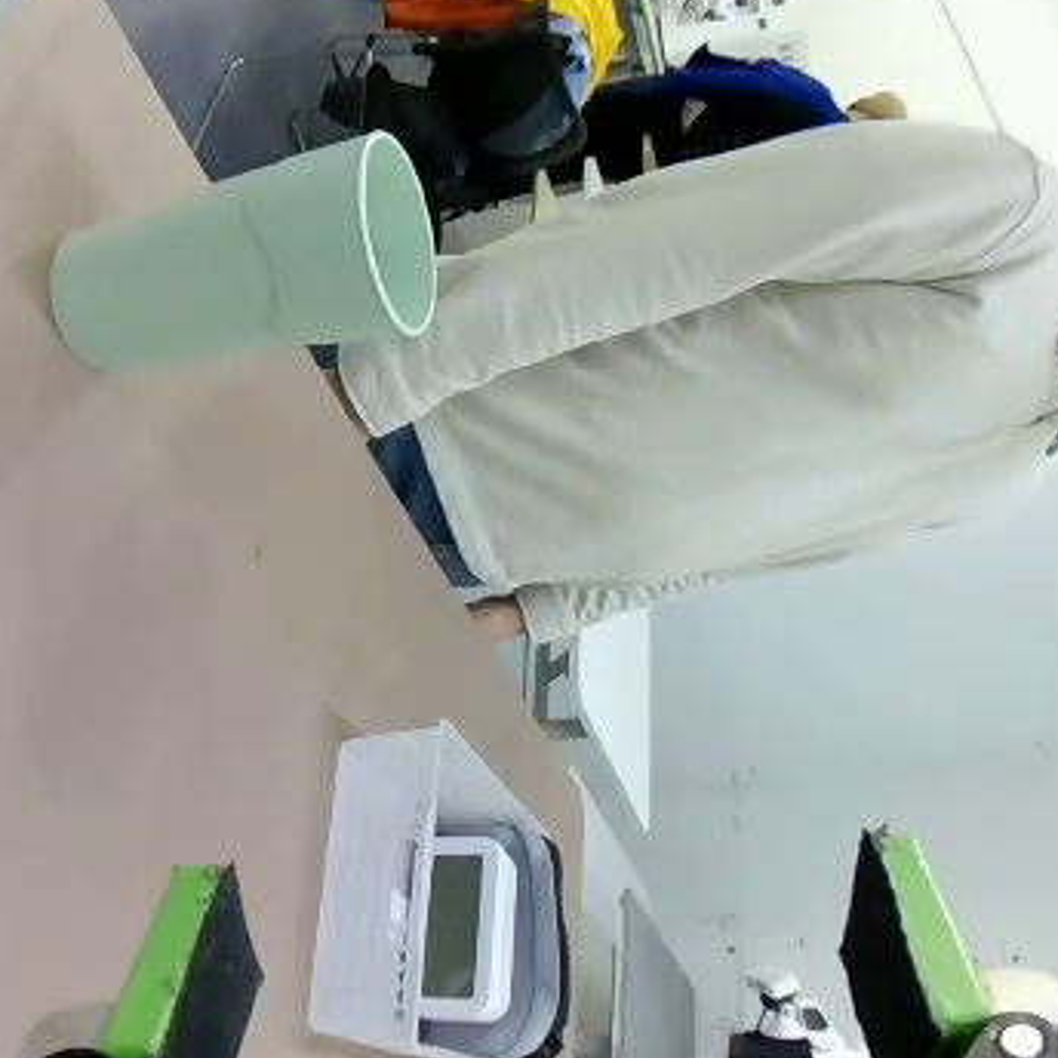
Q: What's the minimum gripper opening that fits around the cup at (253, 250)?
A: 73 millimeters
